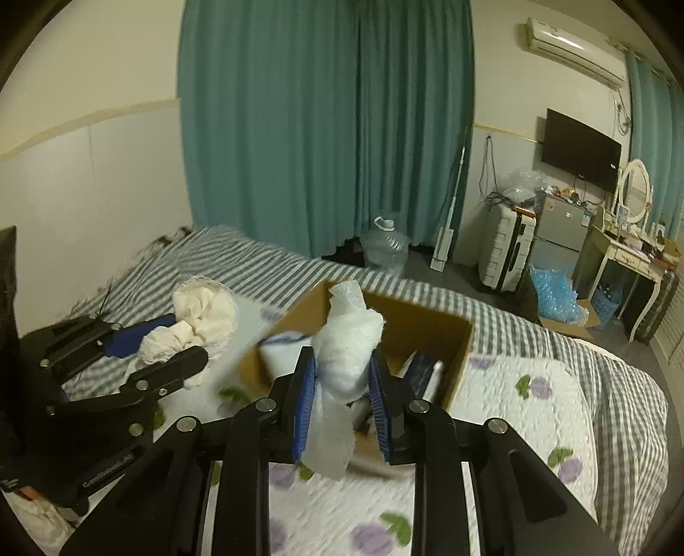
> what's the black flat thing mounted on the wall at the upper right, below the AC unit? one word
TV
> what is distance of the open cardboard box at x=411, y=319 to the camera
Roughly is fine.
Measured from the camera, the open cardboard box at x=411, y=319 is 34 centimeters away.
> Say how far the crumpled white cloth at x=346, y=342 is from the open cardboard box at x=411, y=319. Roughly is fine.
The distance separating the crumpled white cloth at x=346, y=342 and the open cardboard box at x=411, y=319 is roughly 25 centimeters.
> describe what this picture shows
A gripper with blue-padded fingers holds a white wrapped bundle over an open cardboard box on a bed with floral and striped bedding, in a bedroom with teal curtains.
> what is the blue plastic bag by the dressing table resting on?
The blue plastic bag is resting on a cardboard box on the floor.
